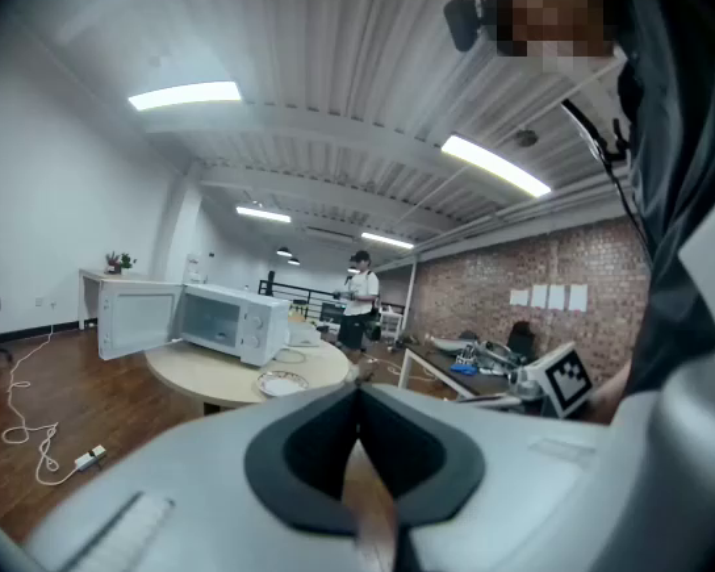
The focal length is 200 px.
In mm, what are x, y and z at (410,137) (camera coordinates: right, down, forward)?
(612, -1695, 1926)

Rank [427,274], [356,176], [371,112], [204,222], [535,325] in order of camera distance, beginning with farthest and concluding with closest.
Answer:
[427,274] → [204,222] → [356,176] → [535,325] → [371,112]

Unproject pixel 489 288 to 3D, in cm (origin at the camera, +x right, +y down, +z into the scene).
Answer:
(220.8, 4.1, 298.6)

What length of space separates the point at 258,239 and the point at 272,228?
556mm

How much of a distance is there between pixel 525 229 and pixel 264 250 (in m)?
5.718

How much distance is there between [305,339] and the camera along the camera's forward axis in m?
1.103

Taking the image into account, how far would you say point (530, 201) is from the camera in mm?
1894

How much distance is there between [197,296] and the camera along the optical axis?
2.506 ft

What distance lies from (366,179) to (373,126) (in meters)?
1.183

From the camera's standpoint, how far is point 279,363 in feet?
2.548

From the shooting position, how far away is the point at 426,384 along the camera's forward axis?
2.494 meters

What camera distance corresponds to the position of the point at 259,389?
0.546 metres

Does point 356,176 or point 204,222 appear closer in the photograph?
point 356,176

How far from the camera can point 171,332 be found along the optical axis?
24.76 inches

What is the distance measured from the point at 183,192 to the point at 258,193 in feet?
5.509

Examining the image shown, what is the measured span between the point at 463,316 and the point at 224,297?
12.424 ft

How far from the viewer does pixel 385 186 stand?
313.0 centimetres

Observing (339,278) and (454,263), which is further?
(339,278)

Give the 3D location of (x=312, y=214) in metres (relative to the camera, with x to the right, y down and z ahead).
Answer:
(-1.168, -1.845, 4.909)

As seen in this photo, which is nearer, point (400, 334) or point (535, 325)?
point (535, 325)

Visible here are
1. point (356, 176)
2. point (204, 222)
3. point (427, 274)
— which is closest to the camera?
point (356, 176)

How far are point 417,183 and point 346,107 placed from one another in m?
1.635

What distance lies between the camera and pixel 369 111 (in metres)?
1.671
